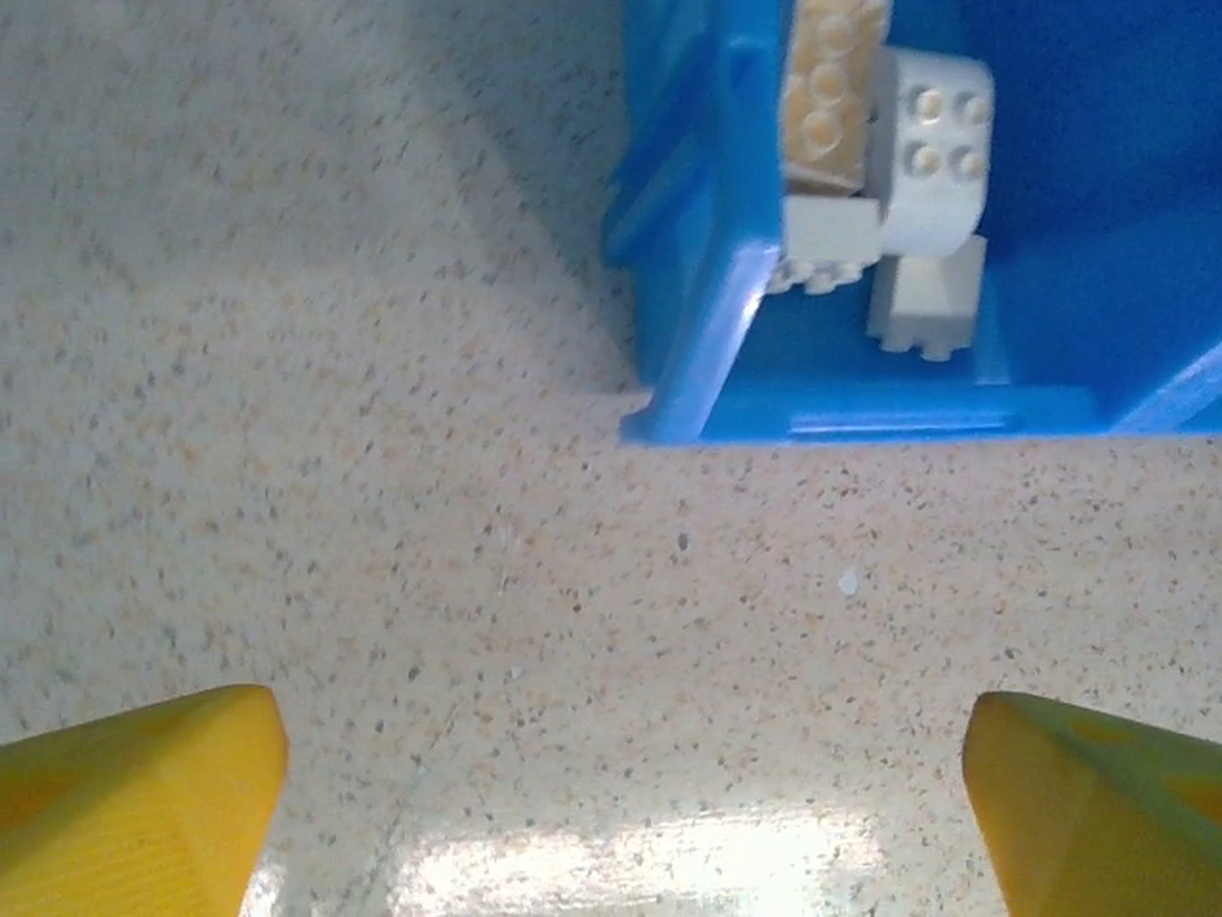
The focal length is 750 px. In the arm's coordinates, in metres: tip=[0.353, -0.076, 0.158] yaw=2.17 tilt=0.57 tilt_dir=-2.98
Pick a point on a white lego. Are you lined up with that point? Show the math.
White lego: pixel (930, 128)
Going straight down, the gripper lands at: (501, 584)
Offset right in the picture ~ 0.121 m
Offset up in the picture ~ 0.138 m
Picture right, in the arm's axes = (cos(yaw), sin(yaw)) = (cos(2.17), sin(2.17)) = (-0.564, 0.826)
Picture up, in the arm's axes = (-sin(yaw), cos(yaw)) = (-0.826, -0.564)
Move = offset right * picture right + offset up * picture up = 0.121 * (-0.564, 0.826) + 0.138 * (-0.826, -0.564) = (-0.182, 0.022) m
New position = tip + move = (0.353, -0.076) + (-0.182, 0.022) = (0.171, -0.054) m
Length of the move = sqrt((-0.182)**2 + 0.022**2) = 0.183 m
Lined up (within 0.02 m)? 0.183 >= 0.02, so no
